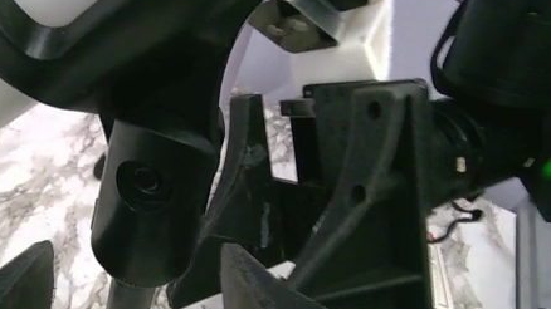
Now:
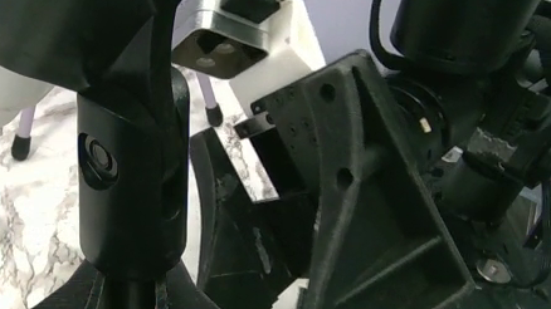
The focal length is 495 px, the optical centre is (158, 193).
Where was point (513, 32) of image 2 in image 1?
out of view
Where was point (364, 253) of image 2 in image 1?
moved
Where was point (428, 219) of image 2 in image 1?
moved
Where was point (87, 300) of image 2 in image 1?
on the gripper
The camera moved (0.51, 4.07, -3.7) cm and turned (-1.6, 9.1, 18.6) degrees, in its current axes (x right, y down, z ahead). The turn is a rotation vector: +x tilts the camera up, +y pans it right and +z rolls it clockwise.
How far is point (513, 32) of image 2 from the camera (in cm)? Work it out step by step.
Match in image 1: out of view, so can't triangulate
Estimated depth ~ 22.0 cm
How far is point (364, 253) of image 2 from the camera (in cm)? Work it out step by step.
Match in image 1: it moved, so can't triangulate
Estimated depth ~ 18.2 cm
